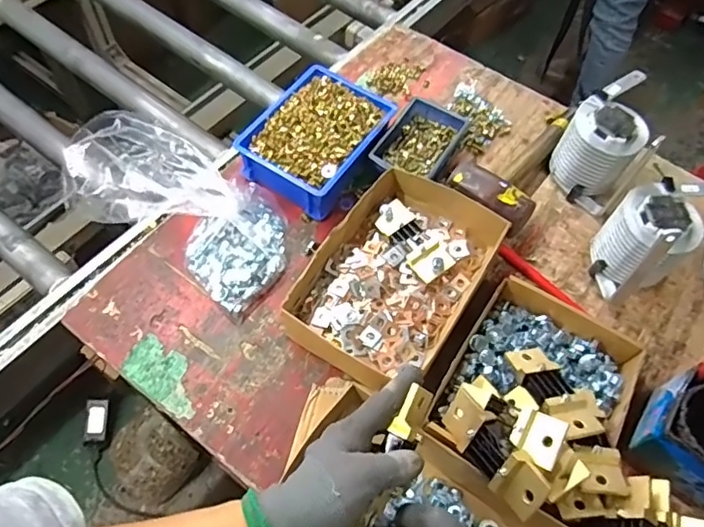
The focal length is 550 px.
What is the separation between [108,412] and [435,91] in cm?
107.2

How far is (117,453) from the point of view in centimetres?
126.7

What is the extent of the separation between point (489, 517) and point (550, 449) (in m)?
0.113

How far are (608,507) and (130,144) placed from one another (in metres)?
0.698

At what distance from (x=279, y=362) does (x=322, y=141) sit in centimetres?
30.0

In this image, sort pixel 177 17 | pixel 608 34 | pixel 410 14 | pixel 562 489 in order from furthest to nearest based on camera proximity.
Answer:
pixel 177 17, pixel 608 34, pixel 410 14, pixel 562 489

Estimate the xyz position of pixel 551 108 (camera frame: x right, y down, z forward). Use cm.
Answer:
(32.1, -25.0, 87.6)

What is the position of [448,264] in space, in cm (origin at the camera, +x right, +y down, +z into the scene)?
(12.2, 0.1, 68.7)

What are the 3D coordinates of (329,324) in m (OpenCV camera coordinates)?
(-0.028, 0.074, 0.659)

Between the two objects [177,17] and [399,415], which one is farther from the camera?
[177,17]

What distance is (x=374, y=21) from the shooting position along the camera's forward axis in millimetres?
1060

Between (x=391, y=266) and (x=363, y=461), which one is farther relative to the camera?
(x=391, y=266)

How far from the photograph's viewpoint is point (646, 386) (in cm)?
65.9

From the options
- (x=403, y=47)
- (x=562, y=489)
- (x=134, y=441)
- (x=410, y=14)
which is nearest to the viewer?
(x=562, y=489)

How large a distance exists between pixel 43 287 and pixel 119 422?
73.8 cm

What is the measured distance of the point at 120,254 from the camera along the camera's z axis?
0.741 meters

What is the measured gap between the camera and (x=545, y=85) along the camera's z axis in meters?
1.839

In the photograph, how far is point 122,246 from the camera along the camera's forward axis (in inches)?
29.76

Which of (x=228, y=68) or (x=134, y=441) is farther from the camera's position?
(x=134, y=441)

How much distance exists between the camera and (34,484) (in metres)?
0.354

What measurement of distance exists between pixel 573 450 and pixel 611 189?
40.5cm

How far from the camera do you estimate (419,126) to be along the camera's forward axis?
808 mm

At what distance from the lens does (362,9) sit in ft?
3.492
